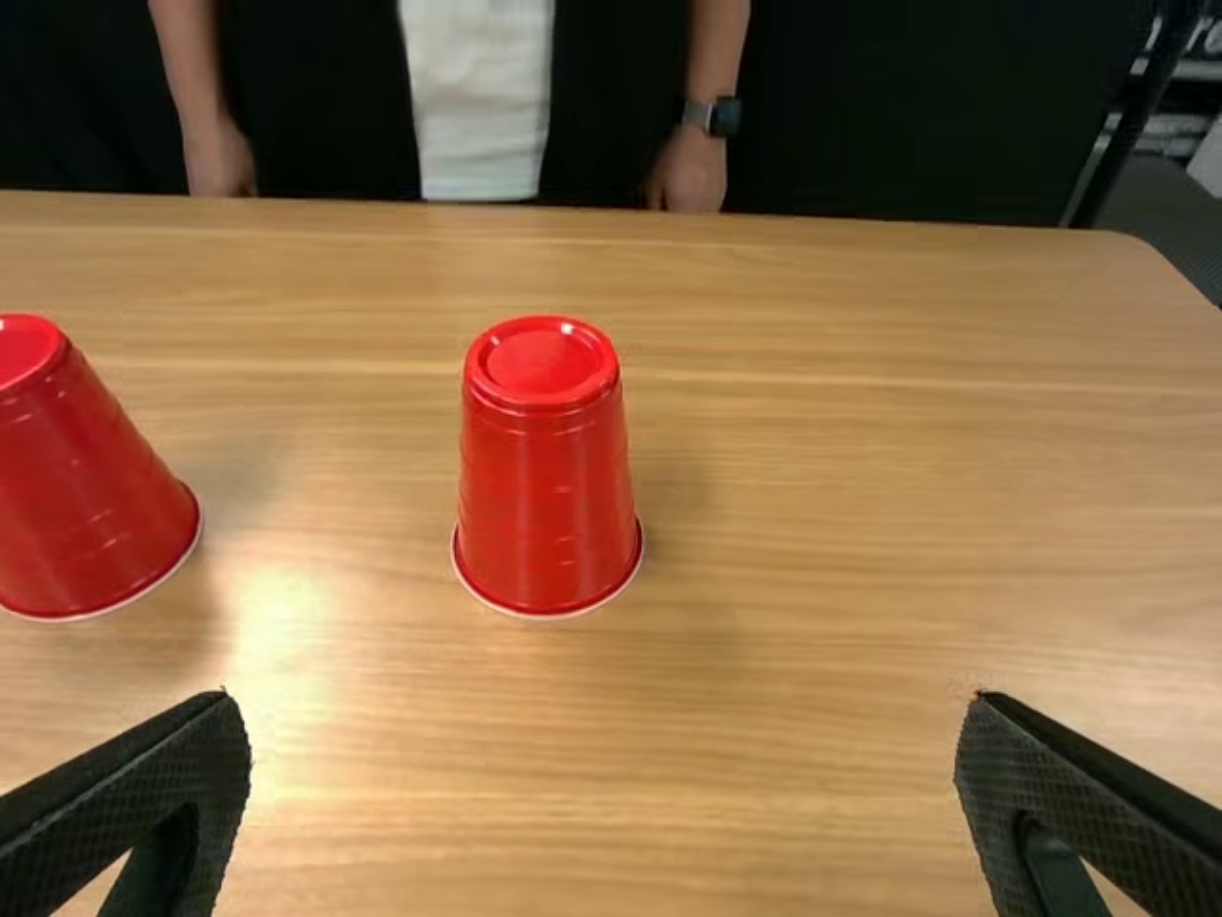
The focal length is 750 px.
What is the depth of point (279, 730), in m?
0.302
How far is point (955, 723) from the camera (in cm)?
31.2
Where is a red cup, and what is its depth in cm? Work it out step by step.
Location: (548, 530)
Edge pixels: (543, 618), (562, 318)
Apparent size = √((562 − 543)² + (618 − 318)²) = 301 px
Physical size ≈ 13.6 cm
Depth = focal length × physical size / apparent size = 750 × 13.6 / 301 = 33.9 cm
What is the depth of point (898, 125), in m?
0.846
